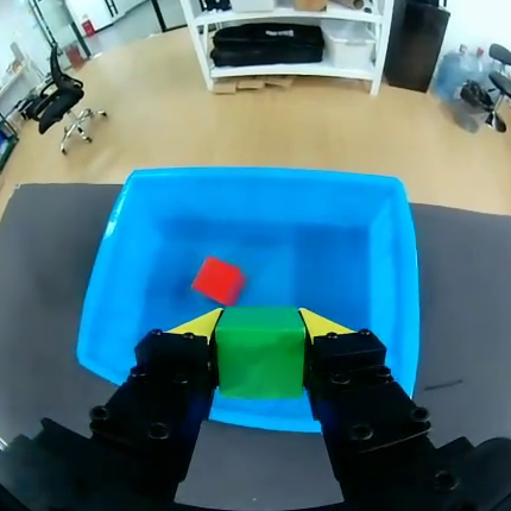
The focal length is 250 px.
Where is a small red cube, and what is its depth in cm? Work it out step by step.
Position in the image: (220, 281)
Edges: (211, 297), (228, 263)
Size in pixels = sqrt((228 - 211)^2 + (297 - 263)^2) = 38 px
Real size: about 2.9 cm
Depth = focal length * real size / size in pixels = 250 * 2.9 / 38 = 19.1 cm
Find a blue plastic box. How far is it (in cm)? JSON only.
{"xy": [321, 241], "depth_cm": 22.2}
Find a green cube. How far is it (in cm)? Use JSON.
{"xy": [260, 340], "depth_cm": 8.6}
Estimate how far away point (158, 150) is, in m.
1.35
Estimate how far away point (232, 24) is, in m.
1.35
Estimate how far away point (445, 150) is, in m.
1.15
